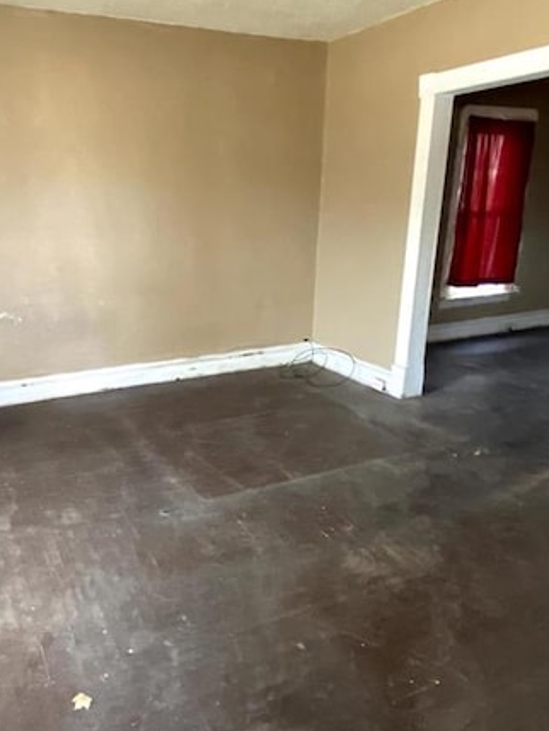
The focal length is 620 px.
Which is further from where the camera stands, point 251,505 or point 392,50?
point 392,50

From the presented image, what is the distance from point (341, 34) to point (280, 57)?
432 mm

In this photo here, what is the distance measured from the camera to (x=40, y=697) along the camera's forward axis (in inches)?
67.9

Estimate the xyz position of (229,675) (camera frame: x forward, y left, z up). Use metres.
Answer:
(1.85, 0.14, -0.95)

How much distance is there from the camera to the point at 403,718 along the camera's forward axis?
5.75ft

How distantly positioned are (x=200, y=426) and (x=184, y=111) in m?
2.11

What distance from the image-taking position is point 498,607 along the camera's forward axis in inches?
88.4

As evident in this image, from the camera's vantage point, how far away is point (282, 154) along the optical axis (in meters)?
4.59

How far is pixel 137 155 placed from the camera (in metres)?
4.05

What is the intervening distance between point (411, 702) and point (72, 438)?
91.4 inches

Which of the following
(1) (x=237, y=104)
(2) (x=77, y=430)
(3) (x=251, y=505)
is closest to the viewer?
(3) (x=251, y=505)

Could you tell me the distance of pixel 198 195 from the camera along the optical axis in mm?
4337

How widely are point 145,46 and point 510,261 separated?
3.89 m

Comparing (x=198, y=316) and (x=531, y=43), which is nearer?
(x=531, y=43)

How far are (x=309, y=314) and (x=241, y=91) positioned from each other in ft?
5.57

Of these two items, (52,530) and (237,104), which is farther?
(237,104)

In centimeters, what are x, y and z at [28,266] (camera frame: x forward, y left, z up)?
(384, 157, 62)

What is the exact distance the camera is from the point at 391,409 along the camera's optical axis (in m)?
4.08

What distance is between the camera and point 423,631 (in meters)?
2.10

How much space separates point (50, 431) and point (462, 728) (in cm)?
263

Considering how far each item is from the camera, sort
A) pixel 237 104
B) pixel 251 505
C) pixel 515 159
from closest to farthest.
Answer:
pixel 251 505, pixel 237 104, pixel 515 159

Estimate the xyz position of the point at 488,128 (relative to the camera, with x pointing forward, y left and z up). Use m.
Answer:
(5.69, -1.83, 2.05)

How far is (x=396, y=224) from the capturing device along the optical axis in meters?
4.20
